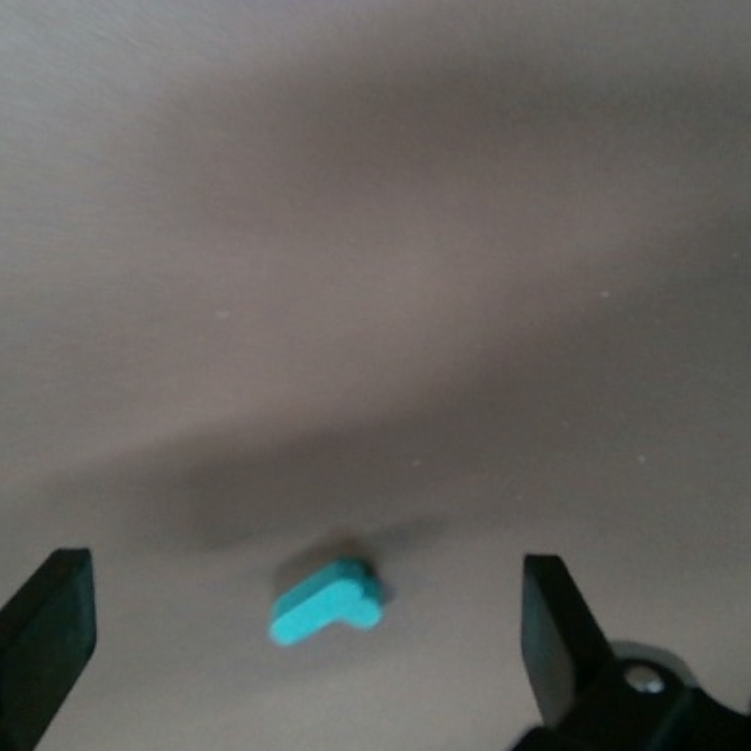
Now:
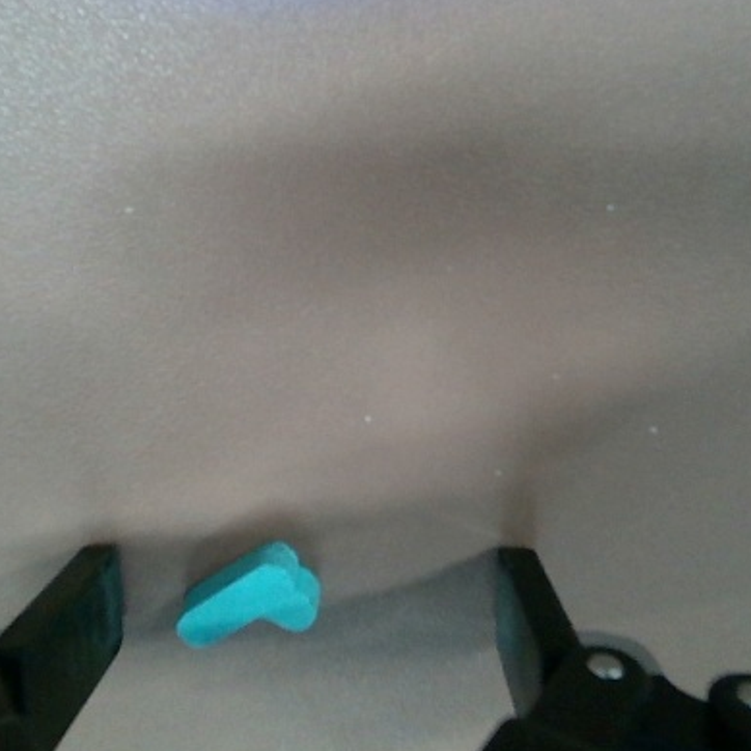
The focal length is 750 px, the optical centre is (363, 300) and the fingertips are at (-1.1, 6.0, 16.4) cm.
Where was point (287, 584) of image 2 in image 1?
[357, 592]
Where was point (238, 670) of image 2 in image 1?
[320, 664]
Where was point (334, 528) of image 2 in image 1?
[390, 540]
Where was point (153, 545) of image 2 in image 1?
[240, 562]
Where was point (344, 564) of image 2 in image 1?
[402, 571]
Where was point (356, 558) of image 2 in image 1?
[412, 567]
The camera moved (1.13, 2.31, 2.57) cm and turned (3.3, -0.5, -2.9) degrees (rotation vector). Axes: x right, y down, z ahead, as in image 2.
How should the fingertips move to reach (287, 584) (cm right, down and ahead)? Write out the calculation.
Same point in image 1: (357, 592)
Lens distortion: small
Without the rotation = (357, 592) rotated by (-3.3, 0.5, 2.9) degrees = (347, 642)
Disparity in x = 347 − 287 = 60 px
Pixels from centre = 347 − 363 = -16 px
Depth = (focal length × move right − pixels from centre × move ahead) / disparity = (750 × 1.13 − (-16) × 2.57) / 60 = (847.5 − (-41.12)) / 60 = 888.62 / 60 = 14.8 cm
Right of the camera = (x − centre x) × depth / focal length = (287 − 363) × 14.8 / 750 = -1.5 cm
Down from the camera = (y − centre y) × depth / focal length = (584 − 300) × 14.8 / 750 = 5.6 cm
Offset = (right, down, depth) − fingertips = (-1.5, 5.6, 14.8) − (-1.1, 6.0, 16.4) = (-0.4, -0.4, -1.6) cm
Between the fingers? yes
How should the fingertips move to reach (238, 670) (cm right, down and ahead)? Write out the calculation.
Same point in image 1: (320, 664)
Lens distortion: small
Without the rotation = (320, 664) rotated by (-3.3, 0.5, 2.9) degrees = (305, 716)
Disparity in x = 305 − 238 = 67 px
Pixels from centre = 305 − 363 = -58 px
Depth = (focal length × move right − pixels from centre × move ahead) / disparity = (750 × 1.13 − (-58) × 2.57) / 67 = (847.5 − (-149.06)) / 67 = 996.56 / 67 = 14.9 cm
Right of the camera = (x − centre x) × depth / focal length = (238 − 363) × 14.9 / 750 = -2.5 cm
Down from the camera = (y − centre y) × depth / focal length = (670 − 300) × 14.9 / 750 = 7.4 cm
Offset = (right, down, depth) − fingertips = (-2.5, 7.4, 14.9) − (-1.1, 6.0, 16.4) = (-1.4, 1.4, -1.5) cm
Between the fingers? maybe
